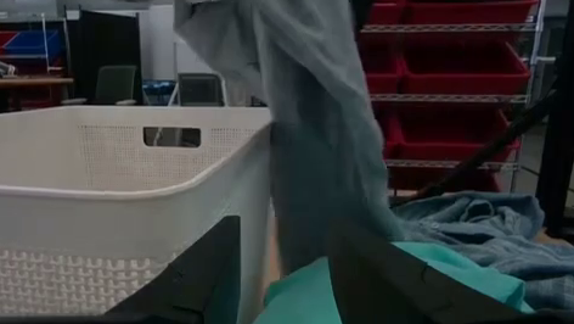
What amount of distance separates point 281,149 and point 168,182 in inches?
9.40

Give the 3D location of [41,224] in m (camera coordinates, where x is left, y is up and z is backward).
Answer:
(0.087, -0.022, -0.132)

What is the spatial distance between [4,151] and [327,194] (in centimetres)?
33.8

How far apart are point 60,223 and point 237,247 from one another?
0.081m

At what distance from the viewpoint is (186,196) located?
14.1cm

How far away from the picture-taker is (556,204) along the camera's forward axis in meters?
0.724

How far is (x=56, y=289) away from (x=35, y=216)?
0.100 feet

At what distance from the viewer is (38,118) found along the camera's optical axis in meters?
0.439

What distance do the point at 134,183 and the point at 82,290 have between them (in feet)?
1.269

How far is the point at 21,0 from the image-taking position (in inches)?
191.80

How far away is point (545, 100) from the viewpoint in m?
0.703

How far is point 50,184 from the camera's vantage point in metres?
0.447

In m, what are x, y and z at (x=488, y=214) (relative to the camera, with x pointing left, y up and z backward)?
(-0.324, -0.086, -0.662)

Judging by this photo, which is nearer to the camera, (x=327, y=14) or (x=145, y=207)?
(x=145, y=207)

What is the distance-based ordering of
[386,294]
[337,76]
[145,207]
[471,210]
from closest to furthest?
[386,294] → [145,207] → [337,76] → [471,210]

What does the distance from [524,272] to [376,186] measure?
157mm

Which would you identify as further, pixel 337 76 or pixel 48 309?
pixel 337 76

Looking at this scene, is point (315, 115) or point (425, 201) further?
point (425, 201)

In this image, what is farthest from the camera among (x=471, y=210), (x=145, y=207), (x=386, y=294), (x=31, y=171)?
(x=471, y=210)

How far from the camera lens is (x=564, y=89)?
687mm

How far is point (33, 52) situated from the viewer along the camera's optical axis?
12.239ft

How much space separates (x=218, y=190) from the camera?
0.174m

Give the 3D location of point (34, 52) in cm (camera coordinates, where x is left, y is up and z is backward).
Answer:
(252.7, 109.3, -373.1)
